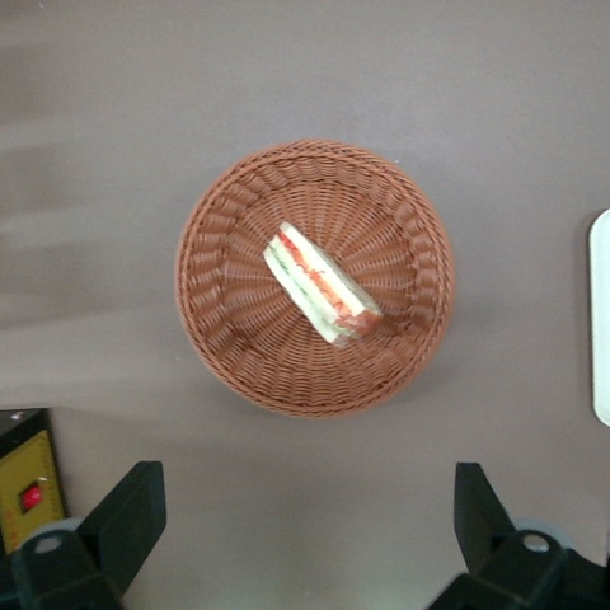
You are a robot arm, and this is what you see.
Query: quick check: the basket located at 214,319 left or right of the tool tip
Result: Left.
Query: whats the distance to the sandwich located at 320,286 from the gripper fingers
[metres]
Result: 0.320 m.
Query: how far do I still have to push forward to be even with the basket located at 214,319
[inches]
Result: 15.5 in.
